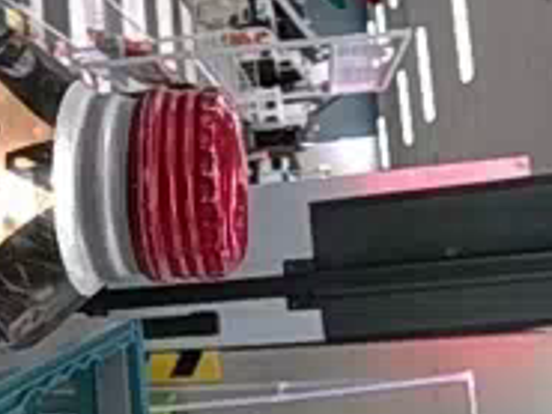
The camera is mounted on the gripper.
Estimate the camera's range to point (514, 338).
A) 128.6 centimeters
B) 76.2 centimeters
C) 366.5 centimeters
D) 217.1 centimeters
D) 217.1 centimeters
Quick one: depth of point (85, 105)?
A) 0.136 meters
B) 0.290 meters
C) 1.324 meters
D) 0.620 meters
A) 0.136 meters
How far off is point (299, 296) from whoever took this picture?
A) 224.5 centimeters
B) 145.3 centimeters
B) 145.3 centimeters
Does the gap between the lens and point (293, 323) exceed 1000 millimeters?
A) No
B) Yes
B) Yes
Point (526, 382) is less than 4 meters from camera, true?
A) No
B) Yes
B) Yes
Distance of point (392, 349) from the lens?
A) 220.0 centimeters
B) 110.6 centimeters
A) 220.0 centimeters
